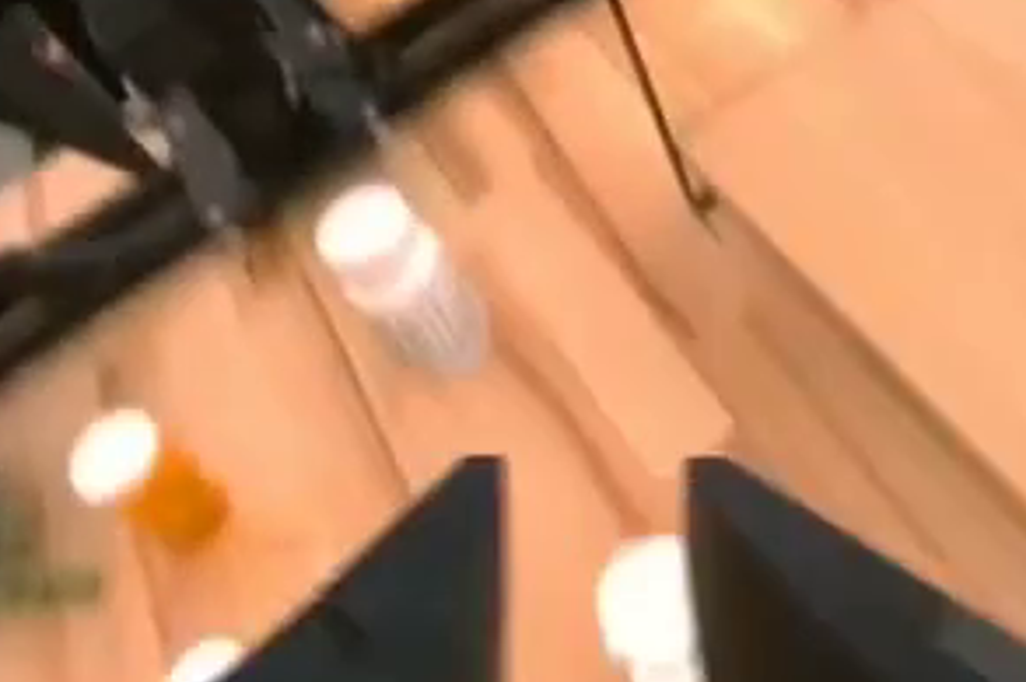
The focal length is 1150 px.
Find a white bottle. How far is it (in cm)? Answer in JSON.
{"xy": [379, 246], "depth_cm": 49.1}
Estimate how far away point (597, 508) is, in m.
0.48
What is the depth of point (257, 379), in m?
0.61
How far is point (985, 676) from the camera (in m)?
0.07
